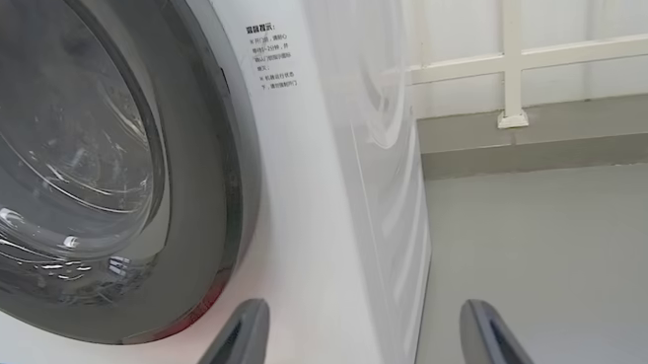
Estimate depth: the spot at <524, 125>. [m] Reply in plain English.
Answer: I'd estimate 1.32 m.
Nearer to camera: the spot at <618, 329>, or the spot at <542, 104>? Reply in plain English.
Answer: Going with the spot at <618, 329>.
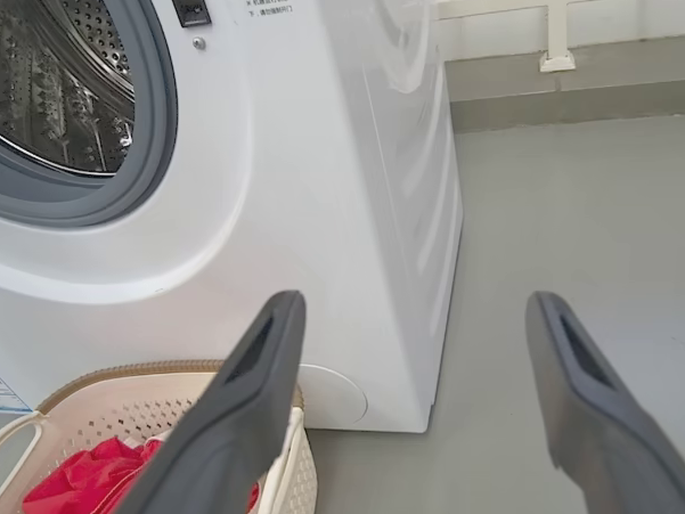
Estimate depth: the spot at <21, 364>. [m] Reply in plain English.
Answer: I'd estimate 0.72 m.
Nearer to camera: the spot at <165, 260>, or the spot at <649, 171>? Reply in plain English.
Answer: Going with the spot at <165, 260>.
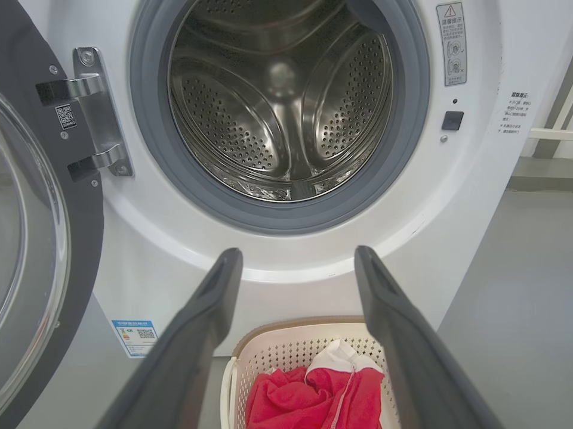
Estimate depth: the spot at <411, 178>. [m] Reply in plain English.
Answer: I'd estimate 0.39 m.
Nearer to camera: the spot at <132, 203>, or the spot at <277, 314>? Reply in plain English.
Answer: Going with the spot at <132, 203>.
